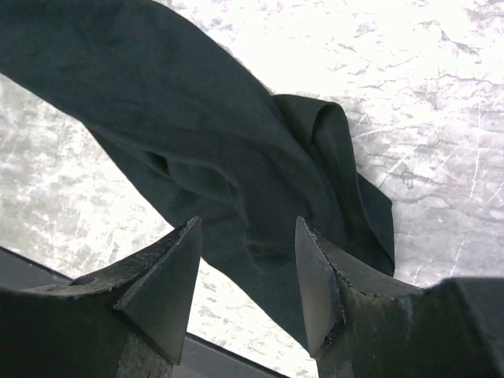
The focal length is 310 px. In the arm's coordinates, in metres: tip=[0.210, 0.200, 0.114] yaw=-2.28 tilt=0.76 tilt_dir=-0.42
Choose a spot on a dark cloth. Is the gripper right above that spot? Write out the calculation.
Dark cloth: pixel (214, 149)
Spot straight below the gripper: (281, 196)
Offset right in the image ≈ -0.054 m
Offset up in the image ≈ 0.034 m
Image right, in the arm's axes = (cos(yaw), sin(yaw)) = (cos(-2.28), sin(-2.28)) = (-0.651, -0.759)
Image up, in the arm's axes = (-sin(yaw), cos(yaw)) = (0.759, -0.651)
Move = offset right · image right + offset up · image up = -0.054 · (-0.651, -0.759) + 0.034 · (0.759, -0.651) = (0.061, 0.019) m
Target = tip + move = (0.210, 0.200) + (0.061, 0.019) = (0.271, 0.219) m
Distance to move = √(0.061² + 0.019²) = 0.064 m
Lined up (within 0.02 m)? 0.064 ≥ 0.02, so no
